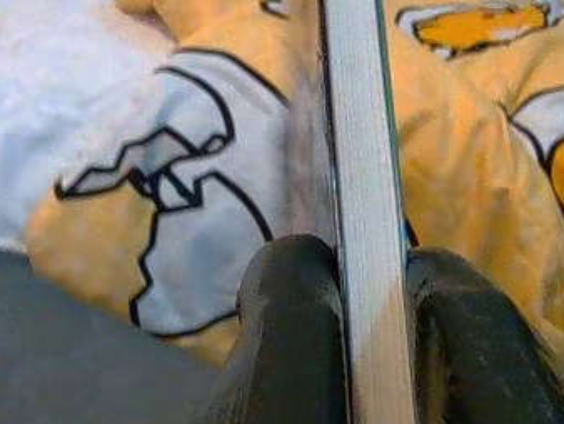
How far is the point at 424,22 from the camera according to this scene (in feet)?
2.080

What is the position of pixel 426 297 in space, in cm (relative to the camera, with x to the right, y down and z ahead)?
(1.7, 1.0, 7.7)

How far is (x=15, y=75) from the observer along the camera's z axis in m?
0.507

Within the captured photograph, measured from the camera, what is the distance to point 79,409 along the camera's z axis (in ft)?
1.725

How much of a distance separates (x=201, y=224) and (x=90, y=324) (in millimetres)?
113

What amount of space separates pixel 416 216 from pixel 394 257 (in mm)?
371

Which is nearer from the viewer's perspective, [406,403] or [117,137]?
[406,403]

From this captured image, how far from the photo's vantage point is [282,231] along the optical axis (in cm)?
45.1

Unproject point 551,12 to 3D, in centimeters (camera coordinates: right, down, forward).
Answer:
(27.4, -20.3, 67.1)

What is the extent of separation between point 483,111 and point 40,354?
0.364 m

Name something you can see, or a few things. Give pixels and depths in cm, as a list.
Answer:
- book (341, 64): 10.2 cm

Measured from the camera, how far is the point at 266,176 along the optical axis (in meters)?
0.454

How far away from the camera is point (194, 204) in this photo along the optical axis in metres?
0.449

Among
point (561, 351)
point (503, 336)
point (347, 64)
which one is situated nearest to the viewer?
point (503, 336)

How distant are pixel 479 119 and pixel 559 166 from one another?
0.227 feet

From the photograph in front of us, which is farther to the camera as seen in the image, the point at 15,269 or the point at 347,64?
the point at 15,269

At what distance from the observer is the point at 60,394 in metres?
0.517

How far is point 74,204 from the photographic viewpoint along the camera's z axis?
439mm
